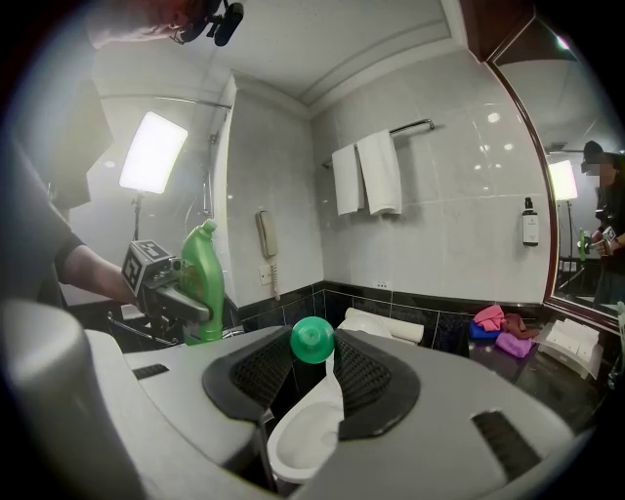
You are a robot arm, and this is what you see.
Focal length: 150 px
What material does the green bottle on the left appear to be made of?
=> Plastic
Are the camera and the spot @ [200, 284] less than 10 centimeters apart? Yes or no?
=> No
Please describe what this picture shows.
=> The picture shows a tiled bathroom in which a gripper holds a green and white object over a toilet, while a person on the left uses a similar device to hold a green bottle, with white towels hanging on the wall and folded colored cloths on a dark counter.
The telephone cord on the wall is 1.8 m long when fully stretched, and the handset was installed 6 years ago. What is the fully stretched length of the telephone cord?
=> The telephone cord is 1.8 m long when fully stretched.
Kindly provide the distance between the spot at pixel [412, 187] and the cap @ [313, 338].
=> It comes to 71.8 centimeters.
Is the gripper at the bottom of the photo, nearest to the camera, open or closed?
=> The gripper appears to be closed around an object.
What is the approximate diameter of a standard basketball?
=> About 24 centimeters
